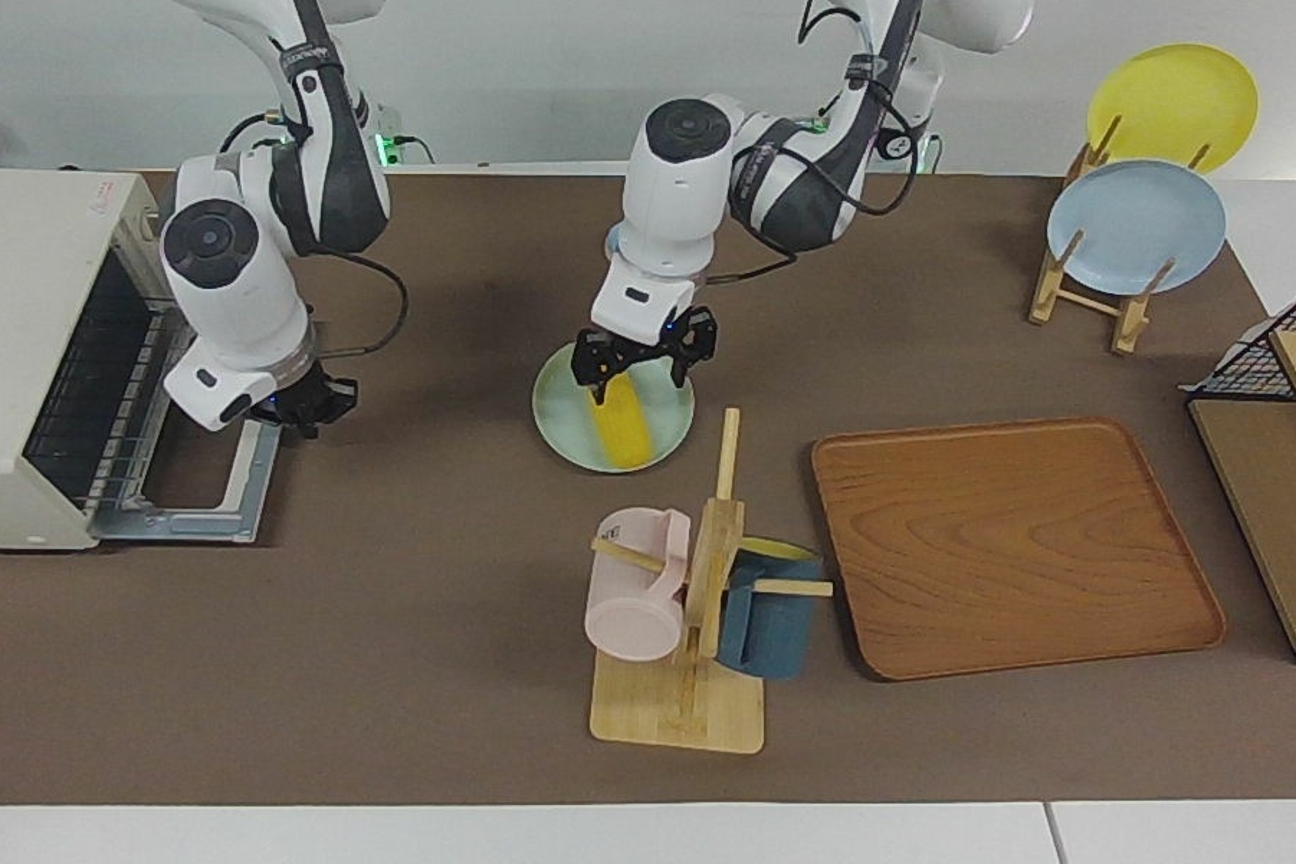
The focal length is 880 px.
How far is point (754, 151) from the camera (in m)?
0.754
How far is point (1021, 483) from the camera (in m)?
0.969
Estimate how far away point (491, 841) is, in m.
0.766
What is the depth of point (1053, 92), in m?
1.936
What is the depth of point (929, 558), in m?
0.917
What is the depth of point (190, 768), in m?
0.795
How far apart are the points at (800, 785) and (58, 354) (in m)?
0.775
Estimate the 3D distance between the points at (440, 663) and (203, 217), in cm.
46.9
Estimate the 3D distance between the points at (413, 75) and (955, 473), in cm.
136.6
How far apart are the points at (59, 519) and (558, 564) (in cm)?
47.6
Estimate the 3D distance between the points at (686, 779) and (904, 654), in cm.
24.3
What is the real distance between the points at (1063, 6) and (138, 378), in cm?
178.5
